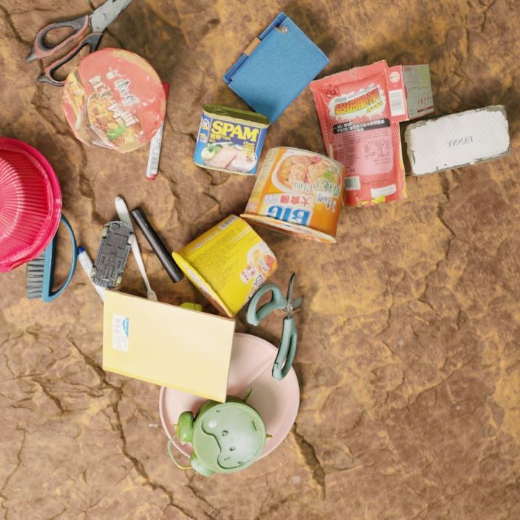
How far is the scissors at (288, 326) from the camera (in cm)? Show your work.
Edge pixels: (261, 286), (290, 368)
Real size across the line of sight ≈ 13.4 cm
Apparent size = √((290 − 261)² + (368 − 286)²) = 87 px
Focal length ≈ 660 px
Depth = focal length × real size / apparent size = 660 × 13.4 / 87 = 101.7 cm
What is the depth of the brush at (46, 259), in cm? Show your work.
Edge pixels: (74, 234), (28, 298)
Real size across the line of sight ≈ 11.8 cm
Apparent size = √((74 − 28)² + (298 − 234)²) = 79 px
Depth = focal length × real size / apparent size = 660 × 11.8 / 79 = 98.6 cm
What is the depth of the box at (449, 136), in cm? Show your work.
Edge pixels: (402, 151), (509, 129)
Real size across the line of sight ≈ 17.1 cm
Apparent size = √((509 − 402)² + (151 − 129)²) = 109 px
Depth = focal length × real size / apparent size = 660 × 17.1 / 109 = 103.5 cm
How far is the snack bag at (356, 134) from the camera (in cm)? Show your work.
Edge pixels: (347, 70), (381, 202)
Real size across the line of sight ≈ 20.9 cm
Apparent size = √((381 − 347)² + (202 − 70)²) = 136 px
Depth = focal length × real size / apparent size = 660 × 20.9 / 136 = 101.4 cm
